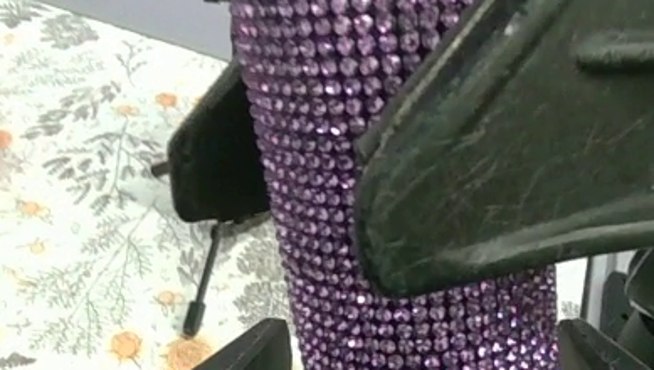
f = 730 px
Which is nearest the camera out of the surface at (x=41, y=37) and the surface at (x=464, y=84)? surface at (x=464, y=84)
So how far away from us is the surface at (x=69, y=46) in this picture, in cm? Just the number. 72.7
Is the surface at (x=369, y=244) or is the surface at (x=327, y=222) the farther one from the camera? surface at (x=327, y=222)
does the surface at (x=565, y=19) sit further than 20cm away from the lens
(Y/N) N
